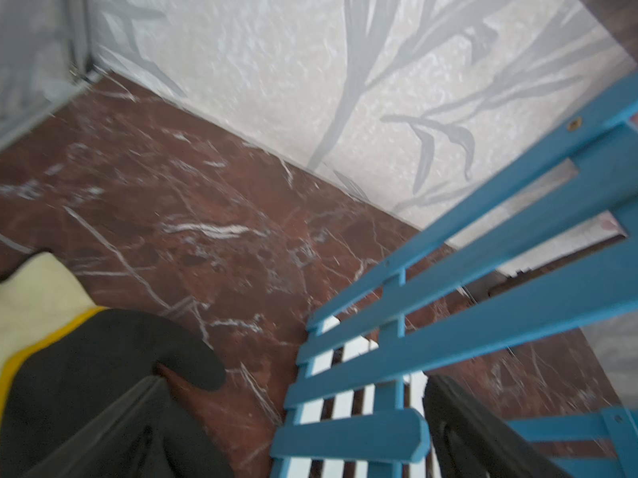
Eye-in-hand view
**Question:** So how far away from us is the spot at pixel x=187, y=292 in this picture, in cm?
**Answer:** 27 cm, roughly.

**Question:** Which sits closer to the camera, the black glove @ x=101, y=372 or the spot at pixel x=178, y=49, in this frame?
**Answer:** The black glove @ x=101, y=372 is nearer.

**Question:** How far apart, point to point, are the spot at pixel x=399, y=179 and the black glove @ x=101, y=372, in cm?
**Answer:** Looks like 51 cm.

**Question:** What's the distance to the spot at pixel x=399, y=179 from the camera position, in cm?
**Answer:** Around 54 cm.

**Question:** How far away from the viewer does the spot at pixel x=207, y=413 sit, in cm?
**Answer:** Depth: 22 cm.

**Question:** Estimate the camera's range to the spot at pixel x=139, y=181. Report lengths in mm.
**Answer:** Estimated at 301 mm.

